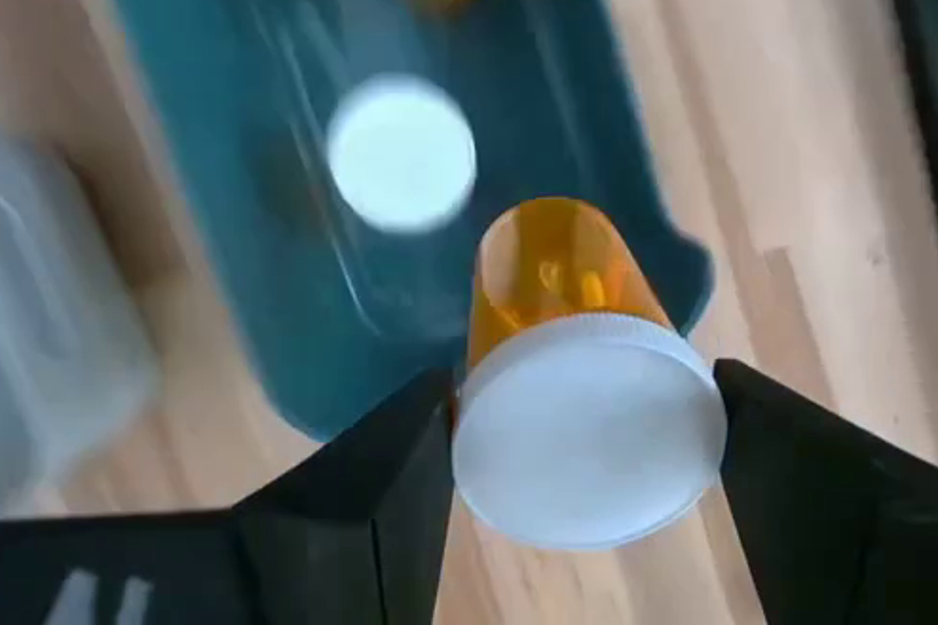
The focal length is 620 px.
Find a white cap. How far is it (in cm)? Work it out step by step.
Pixel: (589, 437)
Opposite edges: (456, 431), (724, 431)
Size in pixels = 724 − 456 = 268 px
Physical size ≈ 4.2 cm
Depth = focal length × physical size / size in pixels = 620 × 4.2 / 268 = 9.7 cm
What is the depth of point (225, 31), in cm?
22.2
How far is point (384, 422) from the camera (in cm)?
8.0
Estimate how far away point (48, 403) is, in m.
0.19
